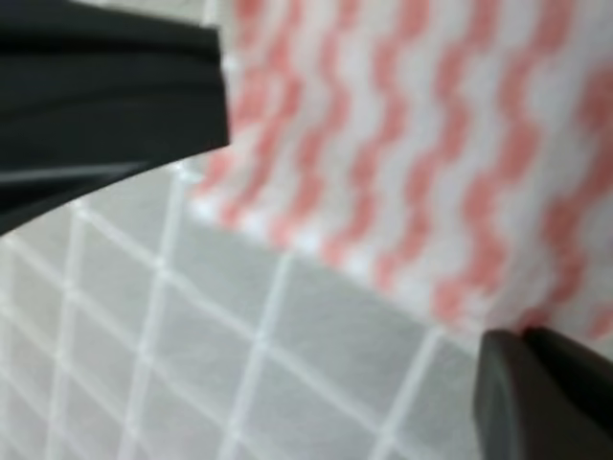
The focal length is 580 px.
estimated 3D distance, the spot at pixel column 255, row 84 to the spot at pixel column 63, row 366 - 6.9 inches
the spot at pixel column 550, row 167 observed depth - 5.3 inches
distance camera to the spot at pixel column 63, row 366 - 10.9 inches
real distance the spot at pixel column 32, row 309 to the spot at pixel column 324, row 365 - 6.7 inches
Euclidean distance the spot at pixel column 42, row 243 to the spot at pixel column 461, row 54 - 8.0 inches
camera range to the spot at pixel column 461, row 54 - 5.6 inches
the spot at pixel column 255, row 84 depth value - 7.1 inches
